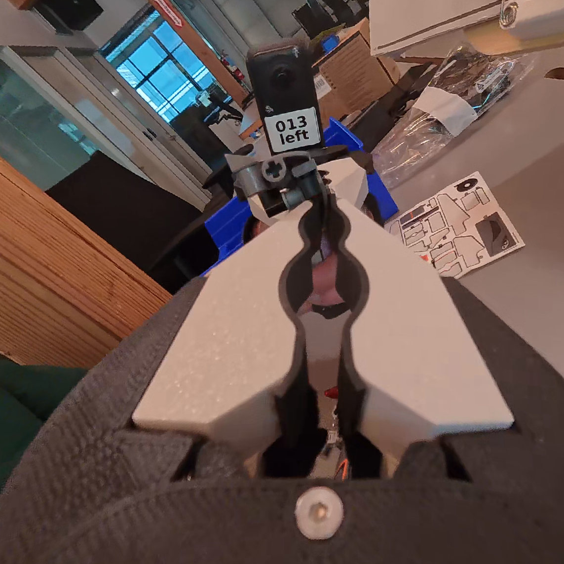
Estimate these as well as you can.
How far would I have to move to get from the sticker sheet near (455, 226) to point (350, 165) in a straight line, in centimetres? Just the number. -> 20.9
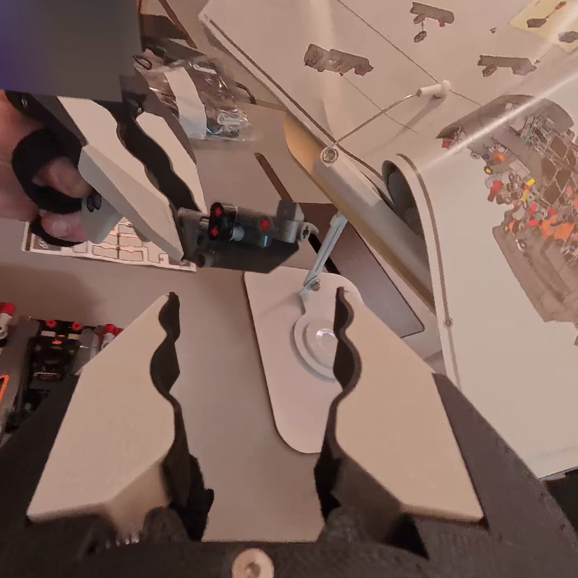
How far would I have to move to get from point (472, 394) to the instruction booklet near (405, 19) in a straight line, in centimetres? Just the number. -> 27.9
